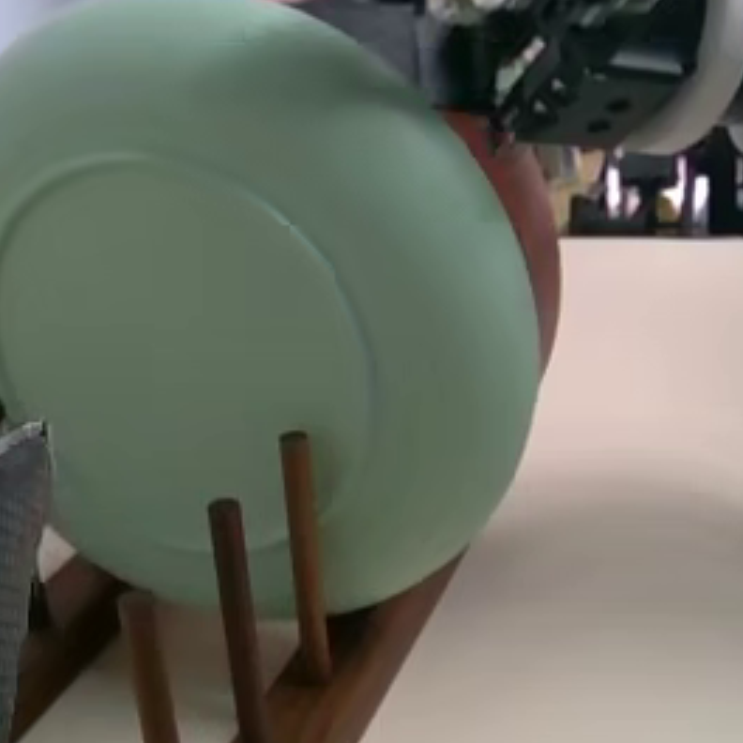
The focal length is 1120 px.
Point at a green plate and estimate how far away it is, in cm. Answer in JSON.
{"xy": [206, 237], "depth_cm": 27.6}
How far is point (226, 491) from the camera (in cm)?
30.8
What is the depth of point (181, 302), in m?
0.287
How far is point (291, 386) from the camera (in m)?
0.285
